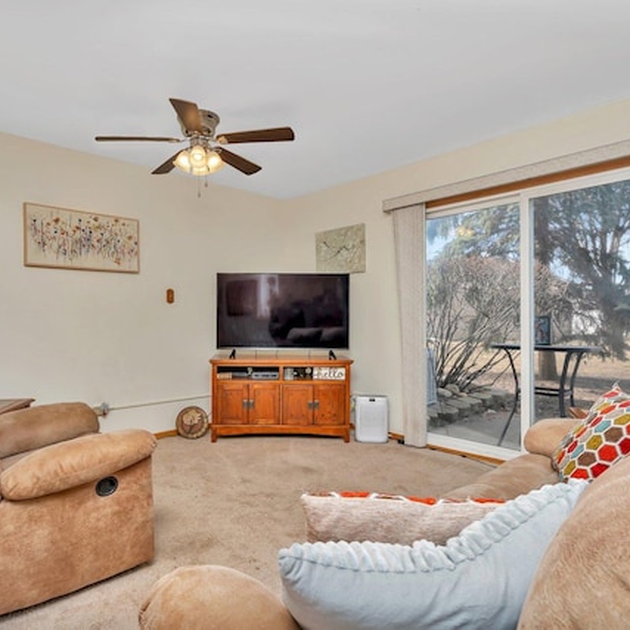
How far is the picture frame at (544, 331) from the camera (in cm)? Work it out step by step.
Edge pixels: (542, 315), (543, 345)
Physical size ≈ 22.0 cm
Apparent size = √((543 − 542)² + (345 − 315)²) = 30 px
Focal length ≈ 420 px
Depth = focal length × physical size / apparent size = 420 × 22.0 / 30 = 308.0 cm
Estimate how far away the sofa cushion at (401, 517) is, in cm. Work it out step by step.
Edge pixels: (300, 499), (502, 504)
Physical size ≈ 32.5 cm
Apparent size = √((502 − 300)² + (504 − 499)²) = 202 px
Depth = focal length × physical size / apparent size = 420 × 32.5 / 202 = 67.6 cm
